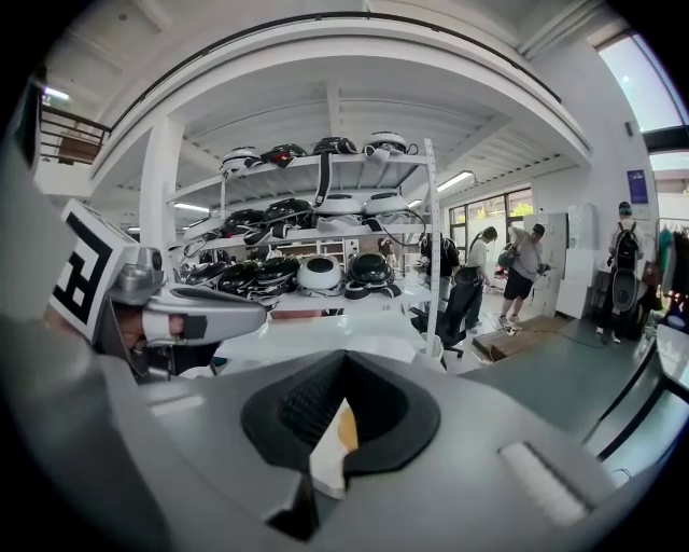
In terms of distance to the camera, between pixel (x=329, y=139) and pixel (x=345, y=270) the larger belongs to pixel (x=345, y=270).
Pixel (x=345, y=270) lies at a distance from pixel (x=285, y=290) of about eighteen inches.
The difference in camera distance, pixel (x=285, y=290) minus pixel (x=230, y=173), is sixteen inches.
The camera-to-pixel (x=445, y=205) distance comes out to one hundred eighty-three inches.
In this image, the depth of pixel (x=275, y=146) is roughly seventy-three inches.
